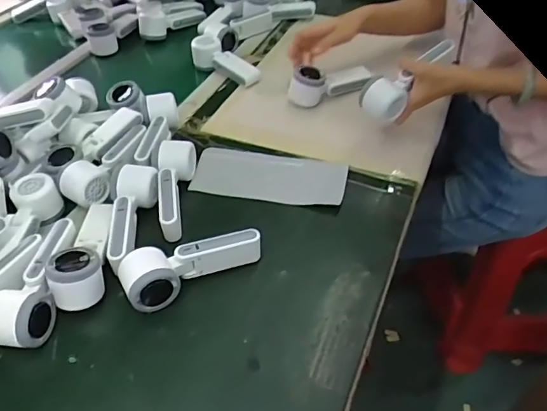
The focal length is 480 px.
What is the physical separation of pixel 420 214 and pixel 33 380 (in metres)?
0.739

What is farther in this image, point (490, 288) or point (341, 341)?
point (490, 288)

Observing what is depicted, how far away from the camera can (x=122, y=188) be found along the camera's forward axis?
25.10 inches

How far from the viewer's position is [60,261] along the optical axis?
53.9cm

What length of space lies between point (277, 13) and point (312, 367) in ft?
2.712

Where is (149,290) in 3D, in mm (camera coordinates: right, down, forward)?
(-136, 93, 524)

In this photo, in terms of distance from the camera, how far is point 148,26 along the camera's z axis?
1038 millimetres

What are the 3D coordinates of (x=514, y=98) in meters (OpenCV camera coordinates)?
(0.350, -0.155, 0.692)

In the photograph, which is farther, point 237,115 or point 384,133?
point 237,115

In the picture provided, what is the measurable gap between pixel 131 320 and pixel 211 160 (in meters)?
0.294

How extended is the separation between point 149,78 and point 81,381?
76.2 centimetres

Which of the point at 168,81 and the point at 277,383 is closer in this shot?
the point at 277,383

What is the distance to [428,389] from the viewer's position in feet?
4.028

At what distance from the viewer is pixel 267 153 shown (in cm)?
76.4

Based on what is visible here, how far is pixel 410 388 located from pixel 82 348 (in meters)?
0.977

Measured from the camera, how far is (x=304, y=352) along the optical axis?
511 mm

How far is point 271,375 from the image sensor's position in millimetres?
493

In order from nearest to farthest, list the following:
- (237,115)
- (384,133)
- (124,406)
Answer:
1. (124,406)
2. (384,133)
3. (237,115)

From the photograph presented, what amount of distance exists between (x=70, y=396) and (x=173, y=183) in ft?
0.927

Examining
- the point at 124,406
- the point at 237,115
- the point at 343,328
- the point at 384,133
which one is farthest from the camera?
the point at 237,115

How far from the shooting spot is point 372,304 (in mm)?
540

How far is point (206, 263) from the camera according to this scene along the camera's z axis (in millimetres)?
569

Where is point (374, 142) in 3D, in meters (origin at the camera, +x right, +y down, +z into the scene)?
(0.156, -0.096, 0.733)
